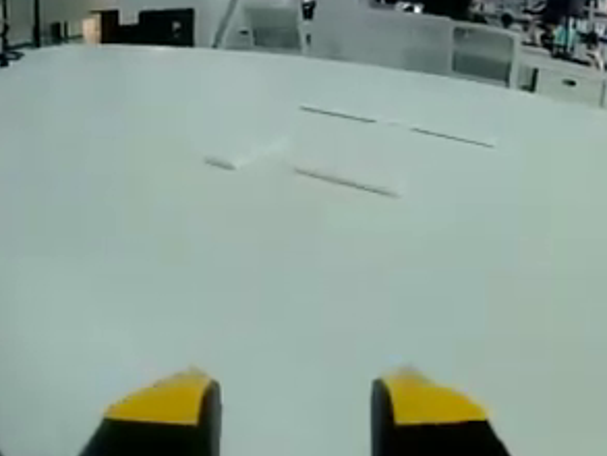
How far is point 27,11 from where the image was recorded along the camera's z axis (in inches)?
193.08

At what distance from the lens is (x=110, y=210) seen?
330 mm

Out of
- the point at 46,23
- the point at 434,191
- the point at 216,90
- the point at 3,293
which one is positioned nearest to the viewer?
the point at 3,293

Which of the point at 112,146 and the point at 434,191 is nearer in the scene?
the point at 434,191

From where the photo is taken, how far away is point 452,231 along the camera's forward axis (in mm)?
334

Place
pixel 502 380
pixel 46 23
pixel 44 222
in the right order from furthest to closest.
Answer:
pixel 46 23 → pixel 44 222 → pixel 502 380

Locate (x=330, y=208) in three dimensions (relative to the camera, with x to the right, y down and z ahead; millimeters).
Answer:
(22, -16, 361)

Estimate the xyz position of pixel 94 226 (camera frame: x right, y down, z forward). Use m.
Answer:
(-0.157, 0.003, 0.304)

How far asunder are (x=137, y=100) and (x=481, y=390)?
675 mm

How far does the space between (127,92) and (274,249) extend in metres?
0.595

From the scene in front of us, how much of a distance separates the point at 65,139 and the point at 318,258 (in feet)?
1.237

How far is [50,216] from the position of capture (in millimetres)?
311

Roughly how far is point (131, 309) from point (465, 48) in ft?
7.572

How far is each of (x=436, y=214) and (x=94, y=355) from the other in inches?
10.98

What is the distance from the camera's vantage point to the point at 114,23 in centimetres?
323.4

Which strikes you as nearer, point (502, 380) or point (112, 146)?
point (502, 380)

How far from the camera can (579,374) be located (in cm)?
19.3

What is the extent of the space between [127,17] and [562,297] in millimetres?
3667

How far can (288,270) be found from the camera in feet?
0.909

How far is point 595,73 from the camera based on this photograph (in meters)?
2.007

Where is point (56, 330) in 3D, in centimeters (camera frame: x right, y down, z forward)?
(-13.1, 5.9, 20.6)

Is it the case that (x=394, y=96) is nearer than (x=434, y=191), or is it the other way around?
(x=434, y=191)

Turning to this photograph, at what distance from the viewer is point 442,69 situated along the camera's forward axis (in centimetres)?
123.3
